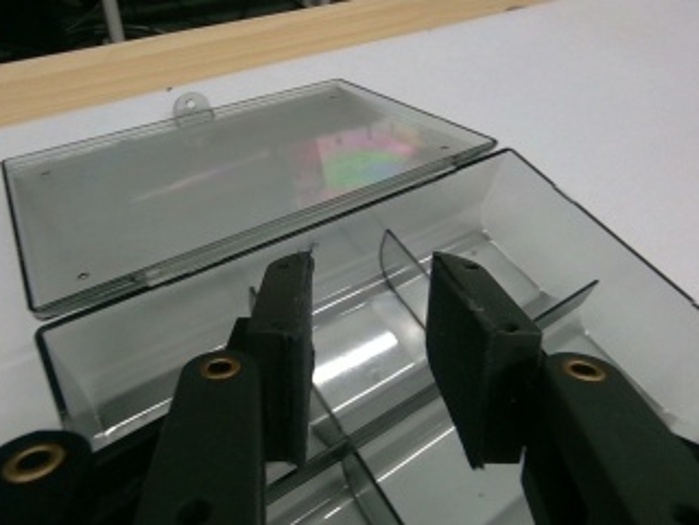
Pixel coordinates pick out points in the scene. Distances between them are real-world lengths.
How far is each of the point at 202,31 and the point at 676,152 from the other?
0.327 metres

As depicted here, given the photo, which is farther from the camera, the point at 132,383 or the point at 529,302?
the point at 529,302

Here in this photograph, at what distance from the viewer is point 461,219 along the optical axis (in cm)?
22.5

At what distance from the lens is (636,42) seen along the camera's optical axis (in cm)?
38.8

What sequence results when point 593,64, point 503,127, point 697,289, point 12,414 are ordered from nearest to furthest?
1. point 12,414
2. point 697,289
3. point 503,127
4. point 593,64

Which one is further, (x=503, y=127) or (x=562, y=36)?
(x=562, y=36)

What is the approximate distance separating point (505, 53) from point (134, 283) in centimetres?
31.7

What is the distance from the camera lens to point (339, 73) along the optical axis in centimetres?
30.2

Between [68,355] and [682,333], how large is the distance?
20.1cm

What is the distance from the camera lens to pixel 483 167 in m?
0.201

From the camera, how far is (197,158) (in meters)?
0.233

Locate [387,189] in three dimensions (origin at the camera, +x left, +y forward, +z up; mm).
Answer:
(-14, 172, 26)

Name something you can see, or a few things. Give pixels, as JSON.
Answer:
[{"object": "thin dividers", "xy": [409, 272]}]

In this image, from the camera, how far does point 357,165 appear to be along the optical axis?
0.239m

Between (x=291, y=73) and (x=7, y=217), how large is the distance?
0.579ft

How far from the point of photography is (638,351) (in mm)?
184

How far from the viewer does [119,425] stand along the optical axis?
0.502ft

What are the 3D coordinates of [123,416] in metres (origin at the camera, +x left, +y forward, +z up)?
(0.076, 0.155, -0.052)
